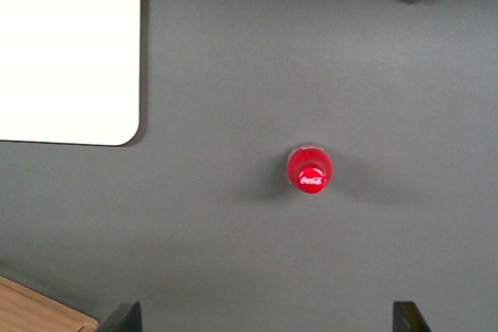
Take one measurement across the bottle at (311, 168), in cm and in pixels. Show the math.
Real span: about 5.6 cm
Edges: (287, 168), (332, 168)
Span in pixels = 332 - 287 = 45 px
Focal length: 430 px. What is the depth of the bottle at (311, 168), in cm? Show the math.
Distance = focal length * real span / span in pixels = 430 * 5.6 / 45 = 53.5 cm
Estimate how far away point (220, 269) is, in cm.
60.8
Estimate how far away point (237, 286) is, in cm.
61.1
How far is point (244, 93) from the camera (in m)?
0.583
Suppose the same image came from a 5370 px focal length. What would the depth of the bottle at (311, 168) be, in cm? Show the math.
Distance = focal length * real span / span in pixels = 5370 * 5.6 / 45 = 668.3 cm
